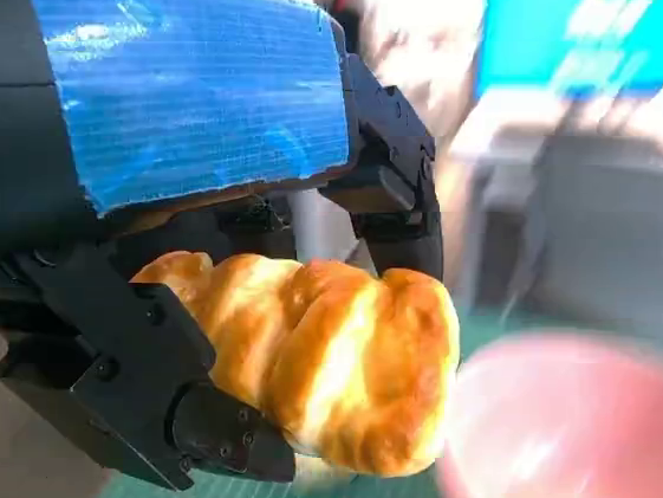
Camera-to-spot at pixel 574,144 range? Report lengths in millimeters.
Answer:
It's roughly 901 mm from the lens.
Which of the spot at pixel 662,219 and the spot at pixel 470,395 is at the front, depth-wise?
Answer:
The spot at pixel 470,395.
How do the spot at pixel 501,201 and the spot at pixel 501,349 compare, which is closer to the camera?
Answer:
The spot at pixel 501,349 sits closer.
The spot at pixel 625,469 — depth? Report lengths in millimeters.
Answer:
Somewhere near 298 mm.
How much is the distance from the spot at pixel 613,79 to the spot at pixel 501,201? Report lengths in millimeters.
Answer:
They're about 386 mm apart.
